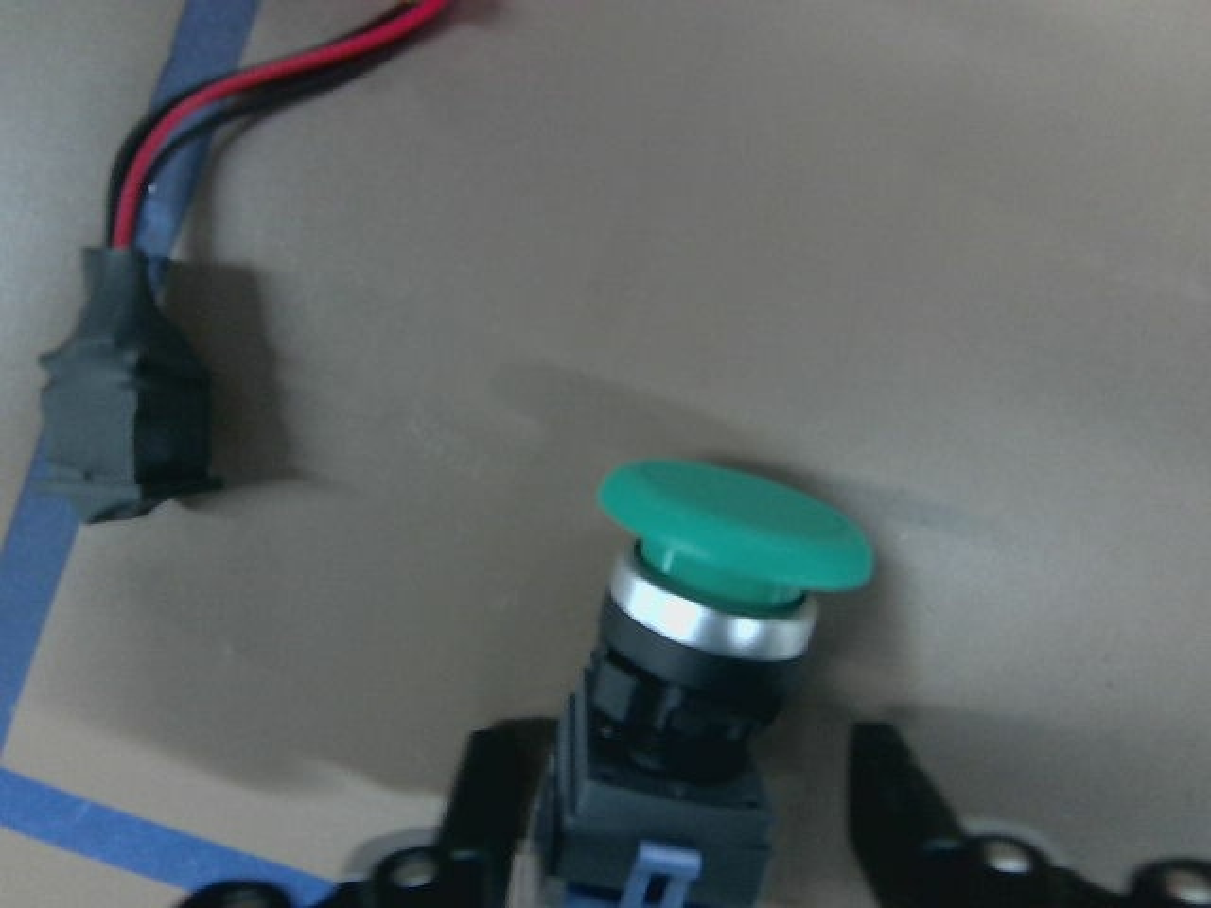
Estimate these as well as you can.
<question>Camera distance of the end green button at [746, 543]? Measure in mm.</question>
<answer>115 mm</answer>
